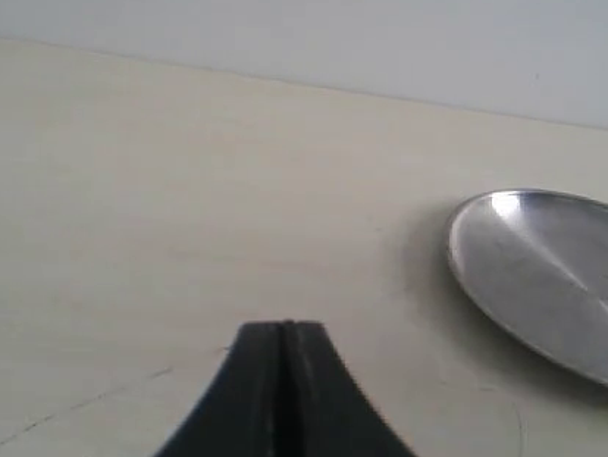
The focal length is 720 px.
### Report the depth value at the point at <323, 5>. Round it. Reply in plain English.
The camera is 65 cm from the point at <323, 5>.

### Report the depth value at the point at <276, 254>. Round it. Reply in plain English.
The camera is 47 cm from the point at <276, 254>.

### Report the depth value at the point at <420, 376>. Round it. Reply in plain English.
The camera is 40 cm from the point at <420, 376>.

